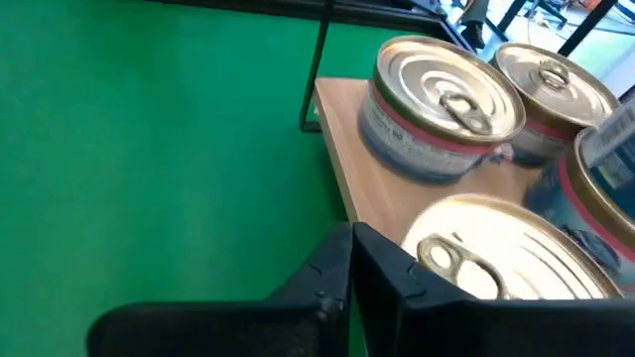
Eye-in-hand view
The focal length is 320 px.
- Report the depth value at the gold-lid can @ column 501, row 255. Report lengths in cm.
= 11.7
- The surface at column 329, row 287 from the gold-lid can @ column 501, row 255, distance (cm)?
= 8.4
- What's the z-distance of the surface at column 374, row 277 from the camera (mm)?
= 74
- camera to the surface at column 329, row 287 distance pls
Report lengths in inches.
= 2.5
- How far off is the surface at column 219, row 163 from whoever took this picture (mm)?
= 217
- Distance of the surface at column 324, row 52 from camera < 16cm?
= No.
